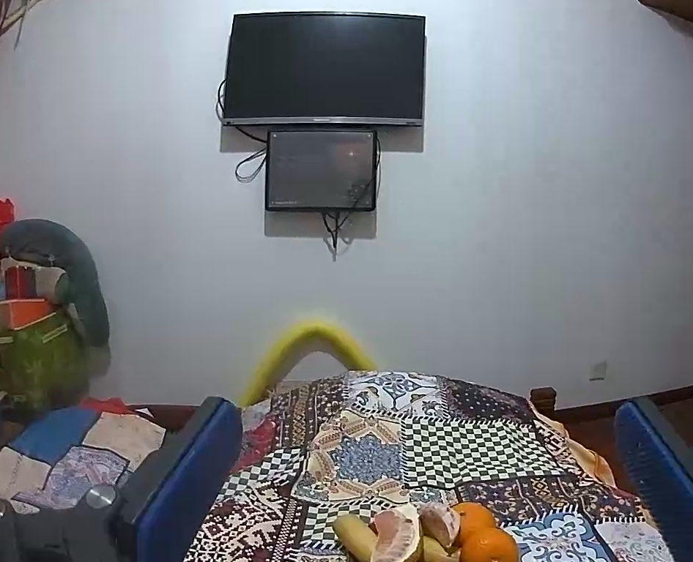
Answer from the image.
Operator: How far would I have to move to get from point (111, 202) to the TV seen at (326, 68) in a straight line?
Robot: Approximately 0.98 metres
